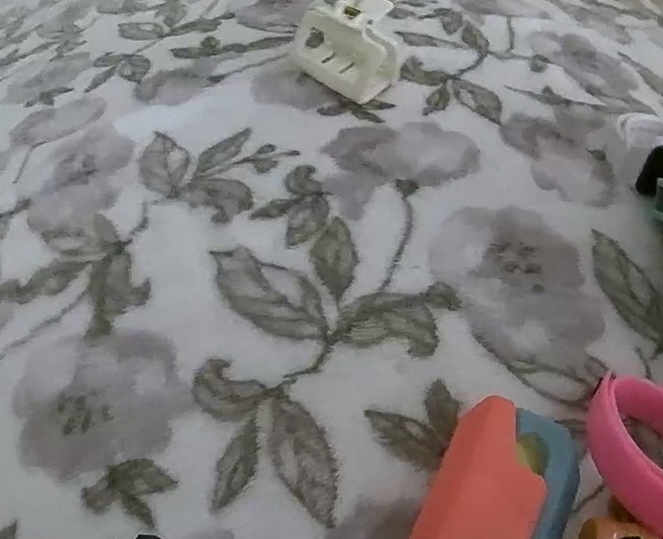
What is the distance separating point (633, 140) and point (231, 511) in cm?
22.9

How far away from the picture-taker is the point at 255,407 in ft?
0.527

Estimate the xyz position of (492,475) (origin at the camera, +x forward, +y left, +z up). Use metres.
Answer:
(0.124, -0.044, -0.055)

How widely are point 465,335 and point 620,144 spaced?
13.4 centimetres

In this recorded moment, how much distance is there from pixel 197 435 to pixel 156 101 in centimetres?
19.6

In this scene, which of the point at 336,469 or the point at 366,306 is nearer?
the point at 336,469

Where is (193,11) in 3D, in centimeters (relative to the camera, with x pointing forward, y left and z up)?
(34.0, 10.6, 20.0)

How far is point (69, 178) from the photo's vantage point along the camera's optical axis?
0.236 meters

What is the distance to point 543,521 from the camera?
0.117 meters

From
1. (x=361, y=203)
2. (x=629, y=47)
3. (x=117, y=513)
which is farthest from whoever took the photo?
(x=629, y=47)

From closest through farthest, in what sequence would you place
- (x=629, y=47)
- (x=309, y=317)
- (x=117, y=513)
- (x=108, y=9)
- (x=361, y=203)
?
(x=117, y=513), (x=309, y=317), (x=361, y=203), (x=629, y=47), (x=108, y=9)

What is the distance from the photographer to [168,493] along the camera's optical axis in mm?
145

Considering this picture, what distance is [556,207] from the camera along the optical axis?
0.678 feet

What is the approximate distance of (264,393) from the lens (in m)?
0.163

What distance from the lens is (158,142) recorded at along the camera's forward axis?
0.244 metres

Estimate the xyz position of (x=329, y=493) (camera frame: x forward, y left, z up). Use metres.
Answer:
(0.143, 0.001, -0.067)

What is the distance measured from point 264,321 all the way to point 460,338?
0.069 metres

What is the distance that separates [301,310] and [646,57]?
1.037 feet

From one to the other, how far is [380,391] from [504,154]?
132mm

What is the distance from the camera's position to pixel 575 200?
0.209 m

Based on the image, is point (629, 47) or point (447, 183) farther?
point (629, 47)

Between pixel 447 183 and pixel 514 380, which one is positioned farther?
pixel 447 183

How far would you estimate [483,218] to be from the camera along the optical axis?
0.666 ft
